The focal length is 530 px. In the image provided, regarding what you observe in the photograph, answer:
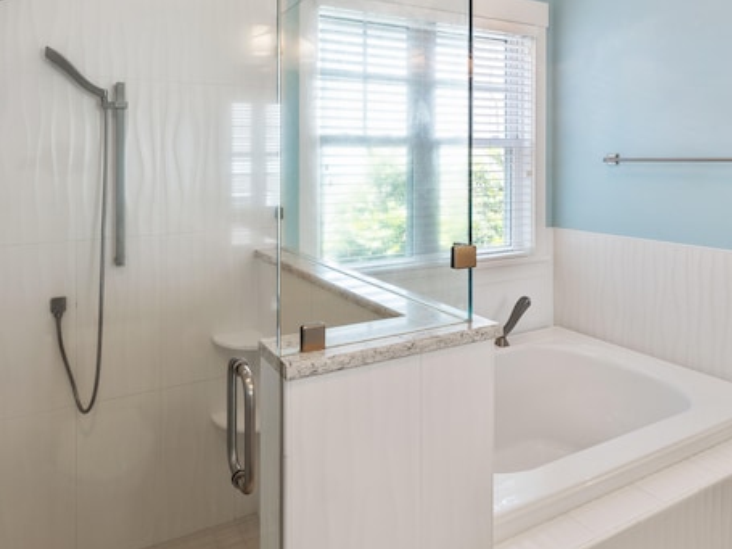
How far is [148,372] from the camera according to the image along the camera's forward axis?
1.90m

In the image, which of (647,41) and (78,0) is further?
(647,41)

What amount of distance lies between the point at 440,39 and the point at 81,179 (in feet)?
4.03

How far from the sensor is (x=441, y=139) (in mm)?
1318

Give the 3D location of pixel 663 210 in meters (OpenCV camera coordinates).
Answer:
(1.33, -0.29, 2.51)

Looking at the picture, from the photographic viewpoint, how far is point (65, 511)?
1.77 metres

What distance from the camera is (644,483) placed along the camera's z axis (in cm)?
160

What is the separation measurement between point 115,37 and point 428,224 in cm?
127

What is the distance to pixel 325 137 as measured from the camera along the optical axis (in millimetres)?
1617

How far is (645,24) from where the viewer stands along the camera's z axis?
2486 mm

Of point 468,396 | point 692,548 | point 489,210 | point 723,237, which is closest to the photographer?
point 468,396

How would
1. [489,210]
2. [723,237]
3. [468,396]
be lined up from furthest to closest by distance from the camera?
[489,210] → [723,237] → [468,396]

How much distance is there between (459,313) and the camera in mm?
1220

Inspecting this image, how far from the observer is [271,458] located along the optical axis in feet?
3.22

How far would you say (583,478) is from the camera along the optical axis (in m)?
1.53

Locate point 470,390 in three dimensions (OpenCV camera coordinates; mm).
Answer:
(215, 242, 1143)

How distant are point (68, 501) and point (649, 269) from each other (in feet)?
8.50

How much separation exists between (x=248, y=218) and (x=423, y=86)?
95cm

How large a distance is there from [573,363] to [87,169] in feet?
7.49

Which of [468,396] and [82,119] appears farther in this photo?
[82,119]

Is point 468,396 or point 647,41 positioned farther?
point 647,41

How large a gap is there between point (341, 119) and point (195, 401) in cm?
119

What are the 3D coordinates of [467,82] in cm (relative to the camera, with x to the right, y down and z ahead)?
(23, -44, 125)
